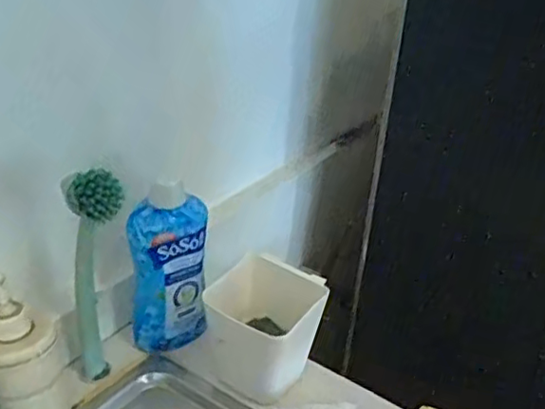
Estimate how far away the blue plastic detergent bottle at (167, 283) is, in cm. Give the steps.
Opposite edges: (147, 199), (157, 351)
Physical size parallel to the image plane ~ 17.7 cm
Size in the image = sqrt((157 - 147)**2 + (351 - 199)**2) = 152 px
Focal length ~ 620 px
Depth = focal length * physical size / size in the image = 620 * 17.7 / 152 = 72.2 cm
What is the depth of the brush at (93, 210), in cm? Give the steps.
Opposite edges: (82, 171), (106, 375)
Physical size parallel to the image plane ~ 21.5 cm
Size in the image = sqrt((106 - 82)**2 + (375 - 171)**2) = 205 px
Depth = focal length * physical size / size in the image = 620 * 21.5 / 205 = 65.0 cm
